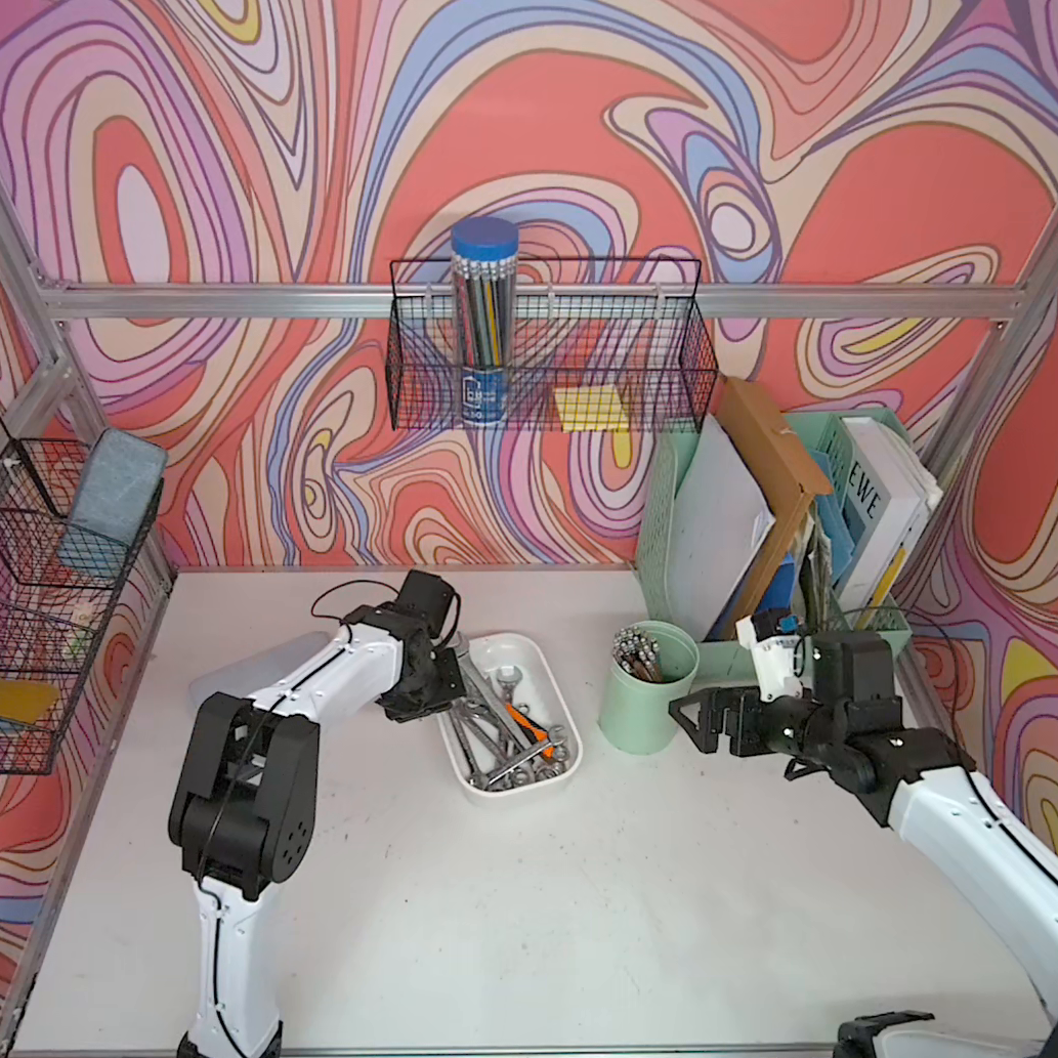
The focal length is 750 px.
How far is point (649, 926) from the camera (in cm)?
86.8
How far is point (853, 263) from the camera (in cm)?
90.6
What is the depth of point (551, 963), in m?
0.84
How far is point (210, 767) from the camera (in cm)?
55.5
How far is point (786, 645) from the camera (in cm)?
74.8
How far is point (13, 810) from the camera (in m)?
0.88
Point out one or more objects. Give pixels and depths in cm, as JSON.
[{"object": "black wire side basket", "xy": [4, 598], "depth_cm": 81.9}, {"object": "orange brown folder", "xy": [790, 476], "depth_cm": 85.5}, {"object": "grey blue sponge", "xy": [116, 500], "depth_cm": 82.7}, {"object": "blue capped pencil tube", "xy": [483, 297], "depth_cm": 75.6}, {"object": "yellow cloth pad", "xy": [0, 699], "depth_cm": 68.1}, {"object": "green ceramic pen cup", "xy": [651, 664], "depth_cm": 89.6}]
